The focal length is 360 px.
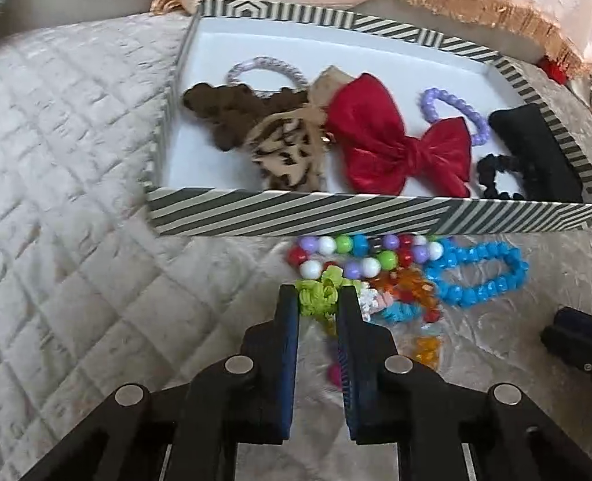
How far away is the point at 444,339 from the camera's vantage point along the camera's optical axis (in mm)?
163

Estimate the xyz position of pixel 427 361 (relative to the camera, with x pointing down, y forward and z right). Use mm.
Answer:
(57, 150, 60)

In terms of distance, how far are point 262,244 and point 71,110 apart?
0.18 m

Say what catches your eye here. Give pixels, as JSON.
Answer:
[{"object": "green bracelet", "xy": [317, 292]}]

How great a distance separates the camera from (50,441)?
10.5 cm

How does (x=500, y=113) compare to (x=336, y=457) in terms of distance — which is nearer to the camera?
(x=336, y=457)

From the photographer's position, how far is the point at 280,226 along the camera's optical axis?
0.17 metres

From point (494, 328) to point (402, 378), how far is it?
12.9cm

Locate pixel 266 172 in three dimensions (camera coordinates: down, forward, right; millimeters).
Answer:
(-32, 166, -14)

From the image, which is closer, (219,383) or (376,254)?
(219,383)

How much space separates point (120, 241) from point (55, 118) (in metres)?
0.13

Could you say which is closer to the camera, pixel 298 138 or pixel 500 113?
pixel 298 138

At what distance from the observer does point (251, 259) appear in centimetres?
17.3

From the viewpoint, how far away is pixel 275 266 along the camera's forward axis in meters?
0.17

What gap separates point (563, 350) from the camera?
0.515 feet

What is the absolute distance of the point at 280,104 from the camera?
0.20 meters

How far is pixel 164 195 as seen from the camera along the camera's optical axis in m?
0.14

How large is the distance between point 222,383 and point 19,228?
16.8 cm
